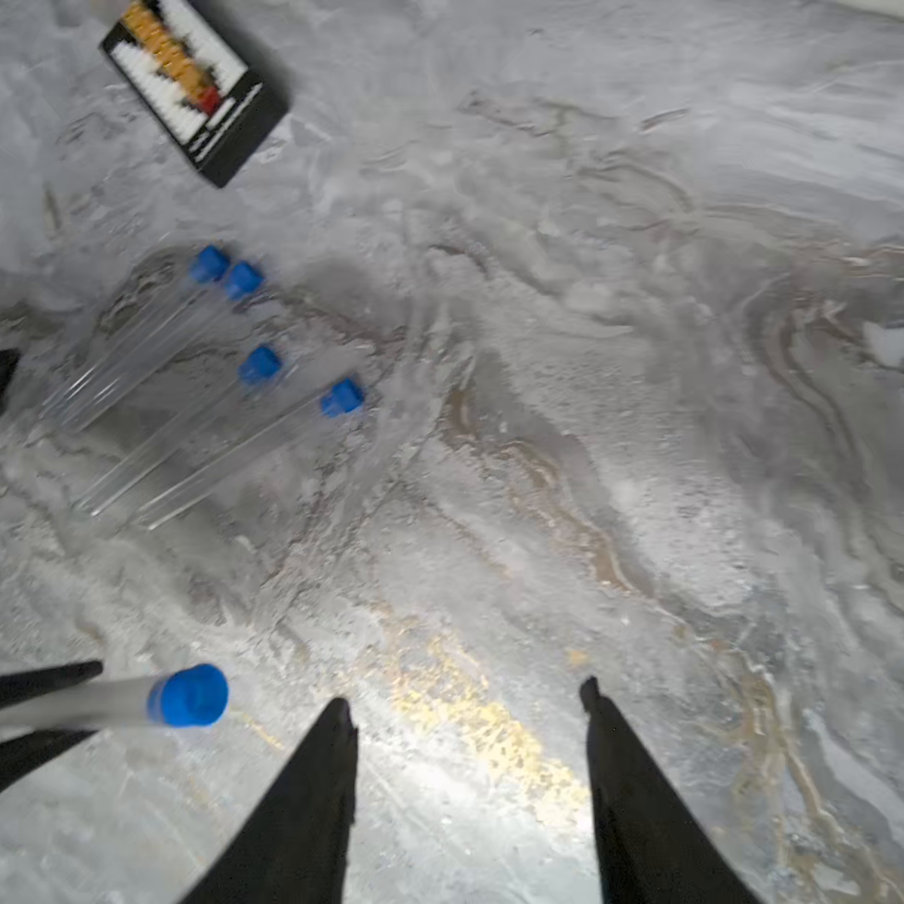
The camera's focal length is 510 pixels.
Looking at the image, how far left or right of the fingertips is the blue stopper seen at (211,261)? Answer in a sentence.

The lateral shift required before the jaws line up with the blue stopper seen at (211,261) is 164 mm left.

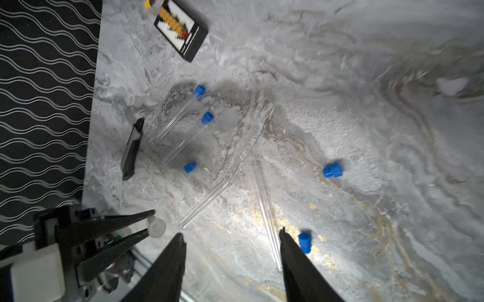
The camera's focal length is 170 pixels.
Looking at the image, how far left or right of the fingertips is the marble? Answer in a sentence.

The lateral shift required before the jaws line up with the marble is 116 mm right.

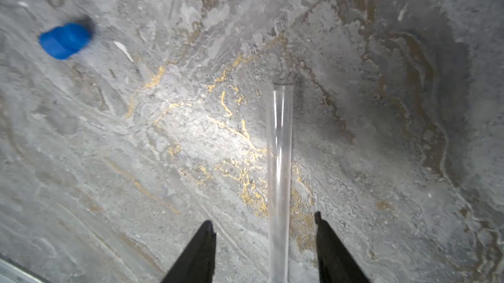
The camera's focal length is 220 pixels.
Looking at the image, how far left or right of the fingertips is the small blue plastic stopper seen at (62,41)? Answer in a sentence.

The lateral shift required before the jaws line up with the small blue plastic stopper seen at (62,41) is 115 mm left.

